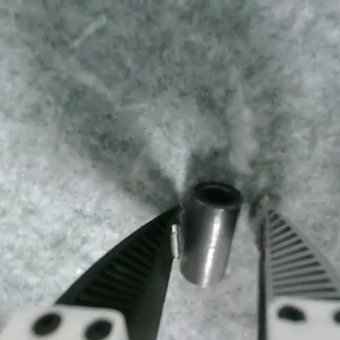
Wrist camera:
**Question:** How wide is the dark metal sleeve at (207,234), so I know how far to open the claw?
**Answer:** 0.8 in

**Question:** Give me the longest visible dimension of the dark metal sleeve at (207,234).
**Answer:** 1.5 in

